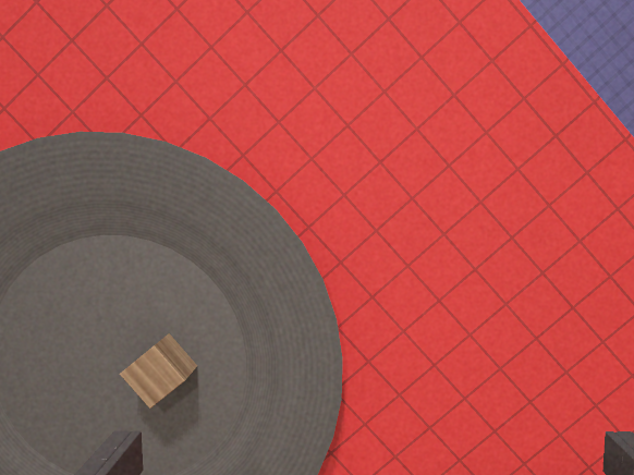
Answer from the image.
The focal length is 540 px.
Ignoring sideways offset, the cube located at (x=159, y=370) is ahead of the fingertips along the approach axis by 11.0 centimetres.
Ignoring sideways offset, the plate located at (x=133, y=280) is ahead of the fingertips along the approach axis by 13.0 centimetres.
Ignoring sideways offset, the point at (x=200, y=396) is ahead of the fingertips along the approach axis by 12.9 centimetres.
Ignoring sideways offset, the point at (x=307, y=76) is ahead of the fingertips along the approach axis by 13.4 centimetres.
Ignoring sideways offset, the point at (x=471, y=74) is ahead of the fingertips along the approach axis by 13.4 centimetres.
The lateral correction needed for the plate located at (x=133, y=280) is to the left.
